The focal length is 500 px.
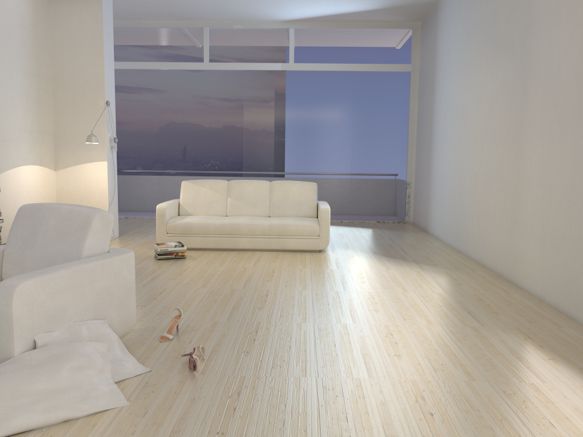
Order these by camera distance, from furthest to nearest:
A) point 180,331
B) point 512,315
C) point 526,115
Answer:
1. point 526,115
2. point 512,315
3. point 180,331

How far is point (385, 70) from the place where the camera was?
9031 mm

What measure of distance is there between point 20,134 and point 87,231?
12.6 feet

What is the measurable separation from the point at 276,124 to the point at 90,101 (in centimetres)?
349

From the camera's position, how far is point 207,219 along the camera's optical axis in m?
6.37

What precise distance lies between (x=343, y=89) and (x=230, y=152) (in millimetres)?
6800

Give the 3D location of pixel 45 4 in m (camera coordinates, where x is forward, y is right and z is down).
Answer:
(6.47, -3.16, -2.75)

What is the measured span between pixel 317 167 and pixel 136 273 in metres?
4.97

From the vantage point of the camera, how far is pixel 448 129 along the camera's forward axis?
278 inches

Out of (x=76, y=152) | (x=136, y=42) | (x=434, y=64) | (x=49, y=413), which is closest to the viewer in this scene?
(x=49, y=413)

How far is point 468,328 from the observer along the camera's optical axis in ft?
11.4

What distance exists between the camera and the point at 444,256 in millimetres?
6127

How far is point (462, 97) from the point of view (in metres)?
6.47

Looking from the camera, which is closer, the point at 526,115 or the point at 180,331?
the point at 180,331

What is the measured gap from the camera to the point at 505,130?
5.05 metres

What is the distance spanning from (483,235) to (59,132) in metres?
5.52

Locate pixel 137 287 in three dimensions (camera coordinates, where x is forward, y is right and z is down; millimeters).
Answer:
(4480, -1366, 609)

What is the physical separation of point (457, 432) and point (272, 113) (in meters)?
7.67

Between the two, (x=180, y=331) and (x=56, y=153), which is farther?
(x=56, y=153)

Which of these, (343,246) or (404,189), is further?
(404,189)

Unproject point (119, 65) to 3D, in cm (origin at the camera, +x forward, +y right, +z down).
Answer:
(915, -312, -278)

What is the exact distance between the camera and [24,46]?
19.7 ft

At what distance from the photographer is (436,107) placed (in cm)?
774
